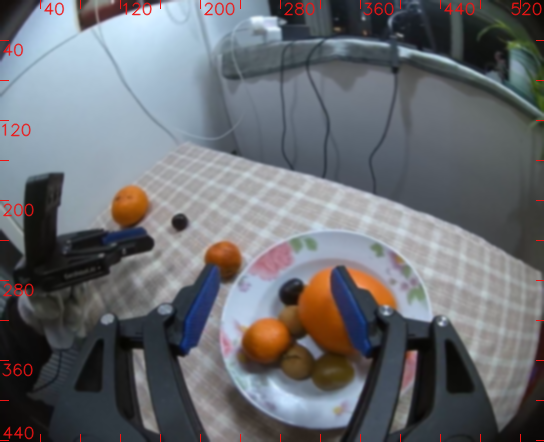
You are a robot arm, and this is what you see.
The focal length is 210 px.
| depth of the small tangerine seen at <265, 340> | 12.8 centimetres |
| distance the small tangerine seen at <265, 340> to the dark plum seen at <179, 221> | 20.7 centimetres |
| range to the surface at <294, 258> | 19.7 centimetres |
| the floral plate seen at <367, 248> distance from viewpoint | 18.3 centimetres |
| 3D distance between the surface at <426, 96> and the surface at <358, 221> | 26.4 centimetres |
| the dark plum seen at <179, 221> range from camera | 27.3 centimetres |
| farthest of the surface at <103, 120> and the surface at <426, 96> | the surface at <103, 120> |
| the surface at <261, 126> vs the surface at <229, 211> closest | the surface at <229, 211> |
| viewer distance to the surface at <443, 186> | 32.6 centimetres |
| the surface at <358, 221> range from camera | 24.0 centimetres |
